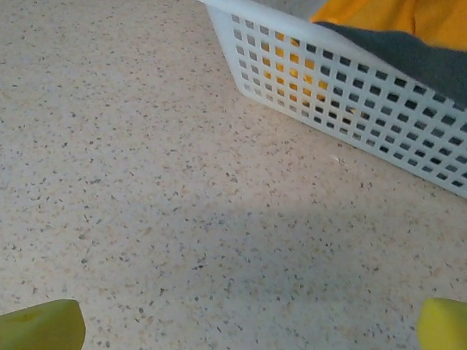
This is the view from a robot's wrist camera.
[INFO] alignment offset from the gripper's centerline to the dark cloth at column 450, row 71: 0.085m right / 0.055m up
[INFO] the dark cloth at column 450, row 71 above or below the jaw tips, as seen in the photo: above
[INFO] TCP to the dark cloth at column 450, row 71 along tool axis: 0.081m
